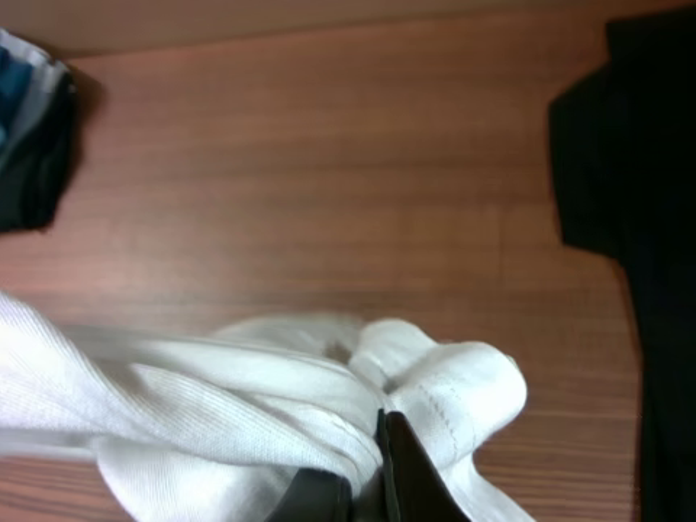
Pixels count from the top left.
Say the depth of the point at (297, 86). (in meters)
Close to 0.632m.
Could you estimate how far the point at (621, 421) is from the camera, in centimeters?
Maybe 41.1cm.
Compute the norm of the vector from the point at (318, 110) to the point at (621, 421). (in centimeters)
It comes to 48.7cm.
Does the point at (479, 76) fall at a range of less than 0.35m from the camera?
nope
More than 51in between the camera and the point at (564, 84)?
nope
